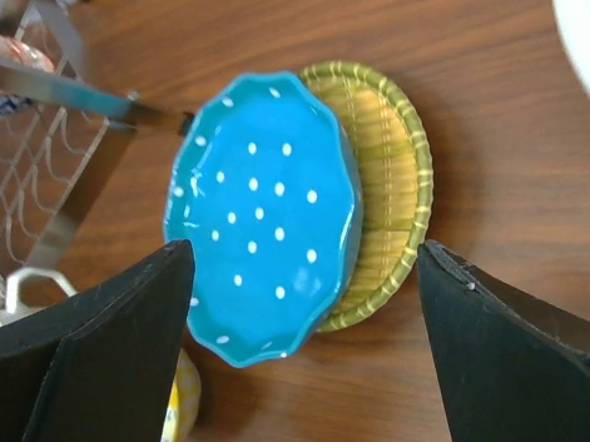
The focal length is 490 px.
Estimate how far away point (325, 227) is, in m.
0.297
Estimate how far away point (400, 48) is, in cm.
33.8
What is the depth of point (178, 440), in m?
0.359
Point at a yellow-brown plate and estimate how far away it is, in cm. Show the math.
Pixel: (387, 189)
Edge pixels: (361, 64), (380, 307)
Size in pixels = √((380 - 361)² + (307 - 64)²) = 244 px
True size ≈ 15.1 cm
Distance from the camera = focal length × true size / size in pixels = 490 × 15.1 / 244 = 30.3 cm
